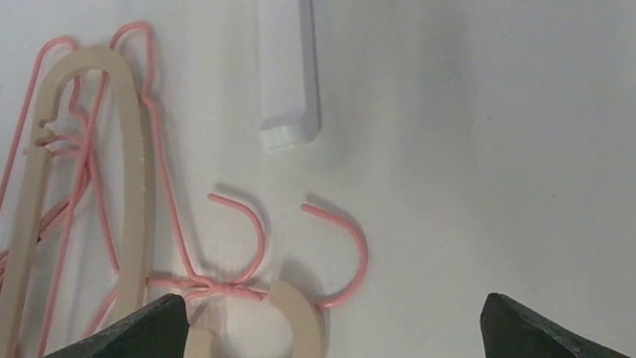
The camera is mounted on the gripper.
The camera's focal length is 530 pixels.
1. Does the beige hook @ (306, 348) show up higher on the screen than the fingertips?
no
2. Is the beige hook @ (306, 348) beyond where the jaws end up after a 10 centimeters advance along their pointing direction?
no
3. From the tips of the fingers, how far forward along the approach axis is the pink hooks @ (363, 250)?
approximately 9.6 centimeters
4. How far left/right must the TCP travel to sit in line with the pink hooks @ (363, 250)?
right: 1.5 centimeters
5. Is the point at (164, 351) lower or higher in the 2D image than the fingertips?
lower
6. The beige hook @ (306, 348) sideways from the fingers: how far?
left: 1.5 centimeters
